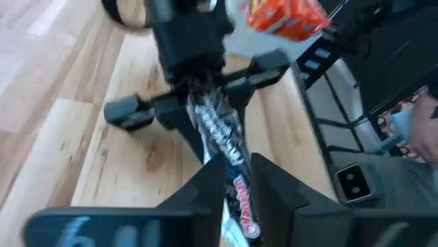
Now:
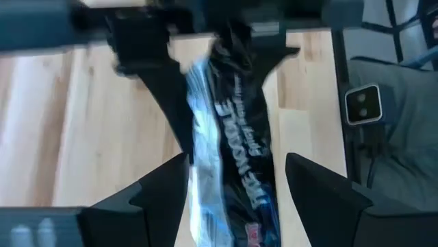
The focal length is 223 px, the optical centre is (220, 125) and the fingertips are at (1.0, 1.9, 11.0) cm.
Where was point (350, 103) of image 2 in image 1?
[342, 182]
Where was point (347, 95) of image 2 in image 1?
[337, 174]
